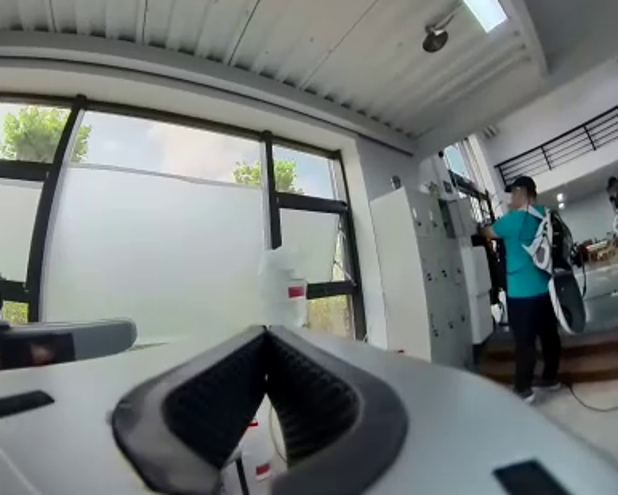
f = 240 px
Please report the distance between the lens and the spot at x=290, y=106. 1.964 m
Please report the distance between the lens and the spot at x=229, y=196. 1.895 m
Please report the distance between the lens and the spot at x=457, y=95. 2.243 m
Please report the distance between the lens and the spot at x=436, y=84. 2.058 m
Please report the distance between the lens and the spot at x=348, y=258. 2.500 m
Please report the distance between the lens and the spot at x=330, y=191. 2.626 m
